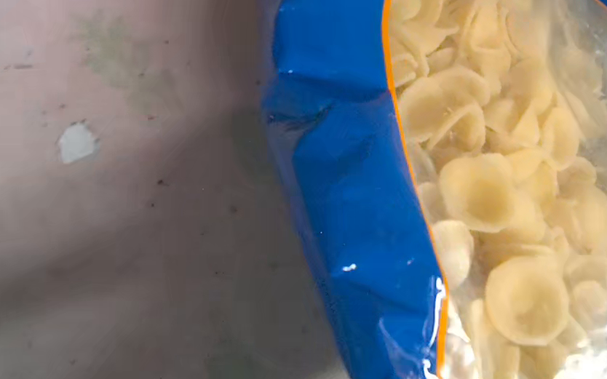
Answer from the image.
Q: What's the range from the camera to the point at 252,378? In centimeters, please.
A: 17.0 cm
Q: What's the distance from my viewpoint to the point at 190,182? In centimeters, please.
A: 17.8 cm
Q: How far from the point at 206,222 is the point at 18,203? In centimeters, please.
A: 4.9 cm
Q: The point at 18,203 is less than 30 cm from camera, true? Return a boolean.
A: true
Q: the camera and the point at 82,40 more than 40 cm apart? Return a boolean.
A: false
Q: depth from camera for the point at 68,210
In centimeters, please.
A: 16.3 cm
Q: What is the distance between the camera and the point at 86,75? In centimeters, please.
A: 17.4 cm
